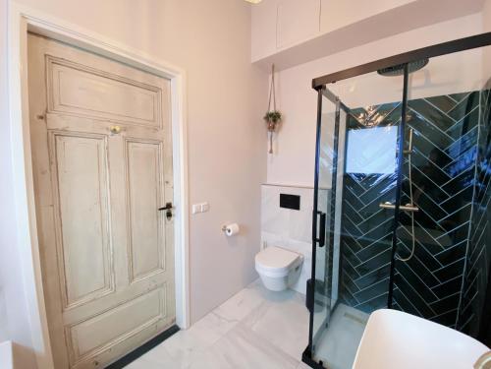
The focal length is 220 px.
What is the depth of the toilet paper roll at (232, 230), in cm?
213.7
